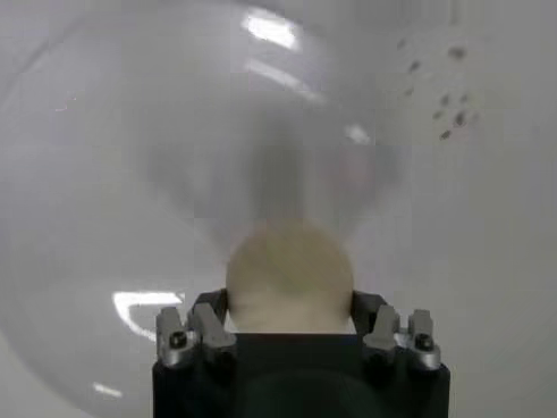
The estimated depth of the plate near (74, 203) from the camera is 0.28 meters.
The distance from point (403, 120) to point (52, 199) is 0.29 meters.
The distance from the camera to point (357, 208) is 0.31 meters.
